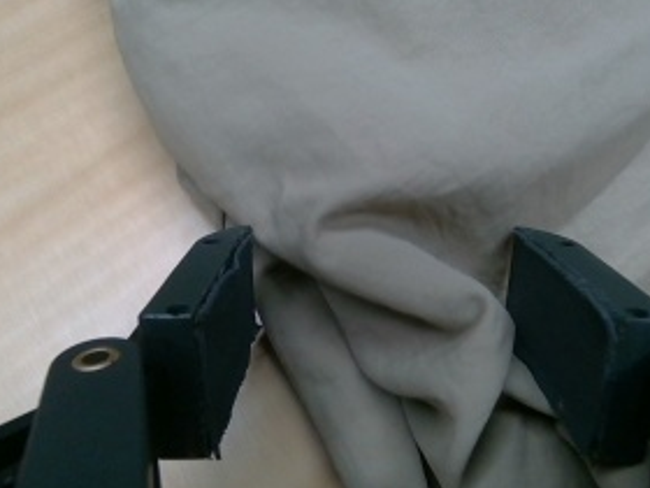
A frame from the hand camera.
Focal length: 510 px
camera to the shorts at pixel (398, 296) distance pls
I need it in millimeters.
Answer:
92
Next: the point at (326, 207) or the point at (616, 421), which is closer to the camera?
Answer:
point at (616, 421)
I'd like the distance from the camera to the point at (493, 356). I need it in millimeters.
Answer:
88
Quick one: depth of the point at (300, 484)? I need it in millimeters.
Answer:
99
